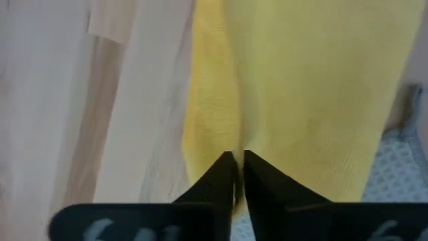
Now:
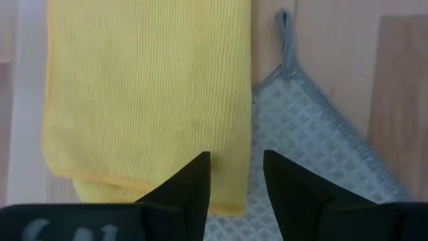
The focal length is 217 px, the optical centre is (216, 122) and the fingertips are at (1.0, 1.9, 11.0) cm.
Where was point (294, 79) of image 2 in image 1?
[408, 143]
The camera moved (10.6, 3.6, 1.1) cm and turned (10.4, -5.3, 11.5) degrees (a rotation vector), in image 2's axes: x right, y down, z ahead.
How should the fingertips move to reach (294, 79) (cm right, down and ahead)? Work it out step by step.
Match in image 1: (408, 143)
Lens distortion: small
With the camera's turn undone = (408, 143) rotated by (-10.4, 5.3, -11.5) degrees = (456, 141)
Shift in x = 456 − 294 = 162 px
Pixels from centre = 456 − 216 = 240 px
Depth = (focal length × move right − pixels from centre × move ahead) ÷ shift = (217 × 10.6 − 240 × 1.1) ÷ 162 = (2300.2 − 264) ÷ 162 = 2036.2 ÷ 162 = 12.6 cm
Right of the camera = (x − centre x) × depth ÷ focal length = (294 − 216) × 12.6 ÷ 217 = 4.5 cm
Down from the camera = (y − centre y) × depth ÷ focal length = (79 − 122) × 12.6 ÷ 217 = -2.5 cm
From the fingertips = (right, down, depth) − fingertips = (4.5, -2.5, 12.6) − (1.0, 1.9, 11.0) = (3.5, -4.4, 1.6) cm
Between the fingers? no
